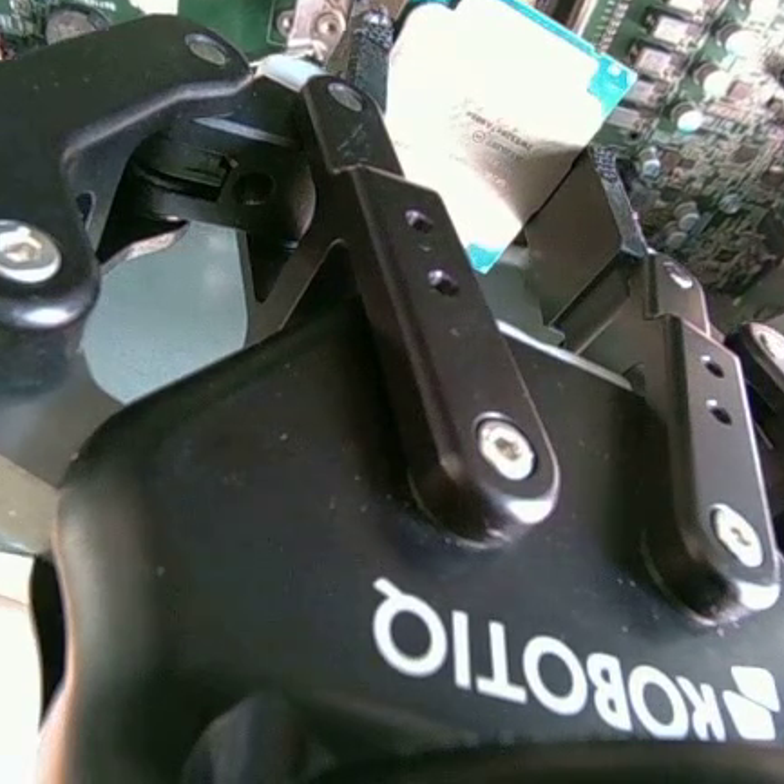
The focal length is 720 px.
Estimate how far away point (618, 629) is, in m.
0.061
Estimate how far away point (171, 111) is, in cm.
8.5
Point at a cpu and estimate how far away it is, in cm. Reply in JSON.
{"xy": [500, 87], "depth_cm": 12.8}
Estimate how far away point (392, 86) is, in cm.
12.6
